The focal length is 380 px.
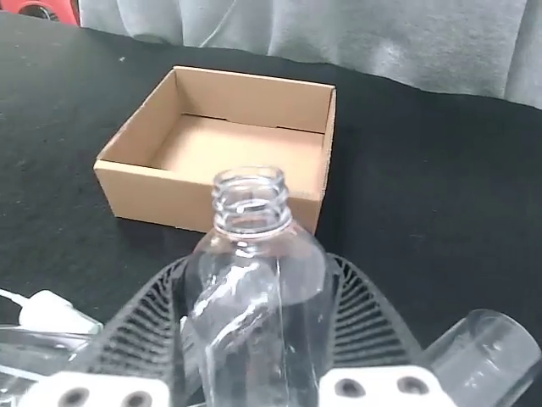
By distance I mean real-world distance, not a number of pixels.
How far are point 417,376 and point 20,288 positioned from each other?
0.269m

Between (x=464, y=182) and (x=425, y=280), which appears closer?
(x=425, y=280)

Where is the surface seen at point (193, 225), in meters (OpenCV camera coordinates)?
(-0.055, 0.019, 0.290)

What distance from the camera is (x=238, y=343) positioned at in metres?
0.102

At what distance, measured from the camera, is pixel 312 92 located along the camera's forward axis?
1.177 ft

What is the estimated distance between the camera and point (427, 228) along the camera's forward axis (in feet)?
0.938

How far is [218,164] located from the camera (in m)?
0.349

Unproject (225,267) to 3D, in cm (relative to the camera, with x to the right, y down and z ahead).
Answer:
(-1.1, 1.9, 10.6)

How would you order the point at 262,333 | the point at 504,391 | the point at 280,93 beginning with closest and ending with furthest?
the point at 262,333, the point at 504,391, the point at 280,93

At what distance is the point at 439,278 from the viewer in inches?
10.07

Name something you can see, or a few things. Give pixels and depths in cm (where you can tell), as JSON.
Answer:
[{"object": "box", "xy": [237, 145], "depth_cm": 37.1}, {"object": "clear bottle", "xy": [254, 263]}]

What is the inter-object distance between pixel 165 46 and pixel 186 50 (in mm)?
36

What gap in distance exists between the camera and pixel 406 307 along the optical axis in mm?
243

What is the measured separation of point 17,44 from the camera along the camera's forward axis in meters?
0.527

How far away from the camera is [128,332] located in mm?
92

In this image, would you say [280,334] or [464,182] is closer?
[280,334]

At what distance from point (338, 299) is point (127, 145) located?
10.00 inches

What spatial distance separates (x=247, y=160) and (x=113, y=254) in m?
0.143
